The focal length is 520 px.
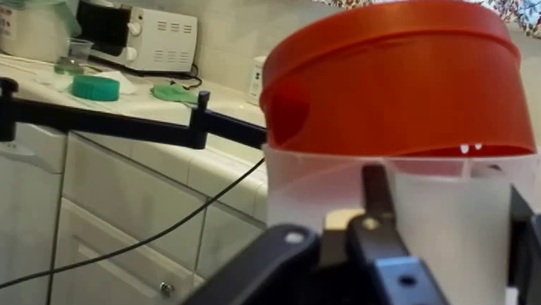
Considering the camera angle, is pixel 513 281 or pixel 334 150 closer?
pixel 513 281

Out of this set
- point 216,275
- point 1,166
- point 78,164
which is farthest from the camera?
point 1,166

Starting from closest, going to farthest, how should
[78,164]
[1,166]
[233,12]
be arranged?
[78,164] → [1,166] → [233,12]

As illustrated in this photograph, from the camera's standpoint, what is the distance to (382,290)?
93mm

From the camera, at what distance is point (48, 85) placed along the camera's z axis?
1.230 meters

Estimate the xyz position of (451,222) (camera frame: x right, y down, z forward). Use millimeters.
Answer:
(48, 19, 134)

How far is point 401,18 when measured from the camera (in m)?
0.167

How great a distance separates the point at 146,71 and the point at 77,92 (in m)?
0.499

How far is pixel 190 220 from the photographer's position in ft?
3.024

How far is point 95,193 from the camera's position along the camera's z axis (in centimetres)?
108.3

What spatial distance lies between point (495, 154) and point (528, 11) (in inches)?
44.05

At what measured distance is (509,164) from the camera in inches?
6.03

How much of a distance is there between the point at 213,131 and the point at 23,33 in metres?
1.095

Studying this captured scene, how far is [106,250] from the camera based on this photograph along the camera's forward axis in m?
1.075

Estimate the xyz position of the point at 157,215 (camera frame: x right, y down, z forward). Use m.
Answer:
(-0.202, 0.113, 0.985)

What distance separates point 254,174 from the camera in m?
0.865

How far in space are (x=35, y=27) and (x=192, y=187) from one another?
894mm

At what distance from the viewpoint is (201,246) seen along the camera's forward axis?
90.9 cm

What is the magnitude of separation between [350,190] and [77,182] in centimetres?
103.6

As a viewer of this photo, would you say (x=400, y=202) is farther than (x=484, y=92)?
No

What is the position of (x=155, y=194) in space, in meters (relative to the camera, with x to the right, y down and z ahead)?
(-0.204, 0.075, 0.981)

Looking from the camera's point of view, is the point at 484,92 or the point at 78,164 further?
the point at 78,164

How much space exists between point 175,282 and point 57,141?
0.398 metres
